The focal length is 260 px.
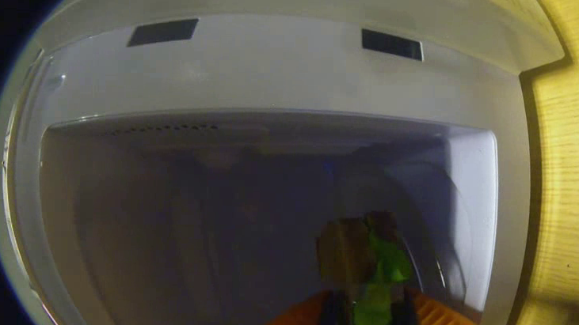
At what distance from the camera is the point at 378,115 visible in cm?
7.8

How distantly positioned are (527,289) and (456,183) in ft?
0.310

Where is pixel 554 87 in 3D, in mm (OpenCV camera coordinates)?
(136, -56, 79)

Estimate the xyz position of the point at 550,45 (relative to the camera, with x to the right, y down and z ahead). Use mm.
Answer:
(108, -70, 60)

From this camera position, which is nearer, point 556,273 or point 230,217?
point 556,273

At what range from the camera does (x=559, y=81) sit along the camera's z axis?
7.5cm

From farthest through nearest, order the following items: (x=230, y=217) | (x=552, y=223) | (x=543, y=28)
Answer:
(x=230, y=217) → (x=552, y=223) → (x=543, y=28)

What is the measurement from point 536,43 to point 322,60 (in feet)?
0.314

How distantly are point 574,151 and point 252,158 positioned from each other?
0.203 metres

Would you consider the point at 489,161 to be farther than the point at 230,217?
No

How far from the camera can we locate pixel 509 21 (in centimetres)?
5.7

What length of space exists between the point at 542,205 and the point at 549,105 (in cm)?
6.7

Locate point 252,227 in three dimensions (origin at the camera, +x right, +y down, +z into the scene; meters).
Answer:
(-0.030, 0.054, 0.188)

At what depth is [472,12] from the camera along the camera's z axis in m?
0.059

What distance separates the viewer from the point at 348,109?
0.253 ft

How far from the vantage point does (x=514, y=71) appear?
0.272ft

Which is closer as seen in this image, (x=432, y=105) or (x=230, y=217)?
(x=432, y=105)

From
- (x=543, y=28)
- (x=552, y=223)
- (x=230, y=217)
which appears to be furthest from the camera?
(x=230, y=217)

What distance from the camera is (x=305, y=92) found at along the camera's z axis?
7.5cm

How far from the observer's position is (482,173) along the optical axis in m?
0.091

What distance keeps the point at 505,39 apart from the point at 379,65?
0.059 m

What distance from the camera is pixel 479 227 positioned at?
0.091 meters

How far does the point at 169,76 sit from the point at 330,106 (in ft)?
0.169
